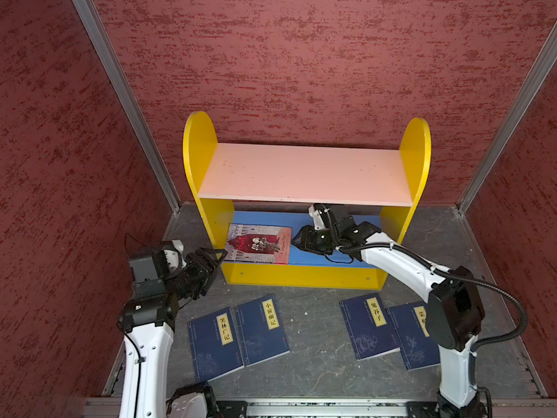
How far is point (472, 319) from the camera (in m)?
0.54
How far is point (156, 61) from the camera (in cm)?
84.2
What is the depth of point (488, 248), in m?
1.11
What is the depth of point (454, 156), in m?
1.10
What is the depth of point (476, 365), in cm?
85.0
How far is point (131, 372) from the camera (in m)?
0.44
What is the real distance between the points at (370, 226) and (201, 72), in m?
0.66
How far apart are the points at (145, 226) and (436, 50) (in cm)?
106.1
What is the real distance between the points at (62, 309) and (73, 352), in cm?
11.6
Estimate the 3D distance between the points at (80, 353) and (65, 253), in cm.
25.9
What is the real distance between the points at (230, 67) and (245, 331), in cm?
76.3
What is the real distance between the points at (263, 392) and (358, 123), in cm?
85.0
